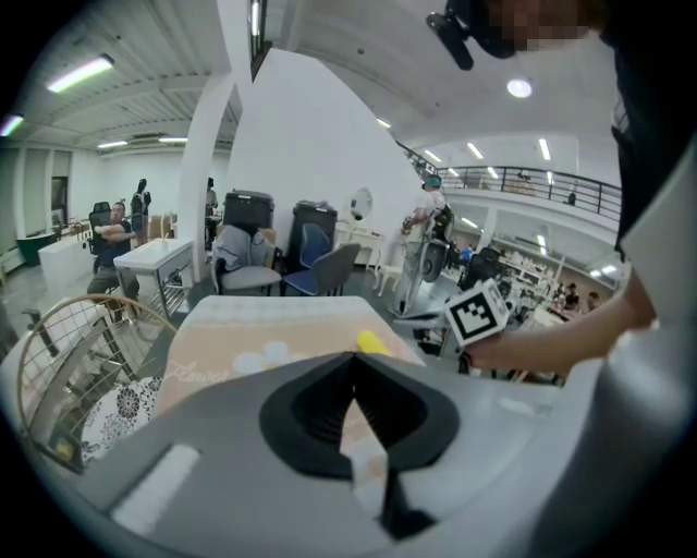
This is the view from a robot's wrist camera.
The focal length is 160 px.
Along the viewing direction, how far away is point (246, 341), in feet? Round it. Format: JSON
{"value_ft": 1}
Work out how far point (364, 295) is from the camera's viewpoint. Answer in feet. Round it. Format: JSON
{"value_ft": 8}
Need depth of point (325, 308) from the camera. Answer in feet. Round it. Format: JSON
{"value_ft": 2}
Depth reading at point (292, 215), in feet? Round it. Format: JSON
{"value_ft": 8}
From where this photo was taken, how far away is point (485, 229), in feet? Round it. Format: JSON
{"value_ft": 11}
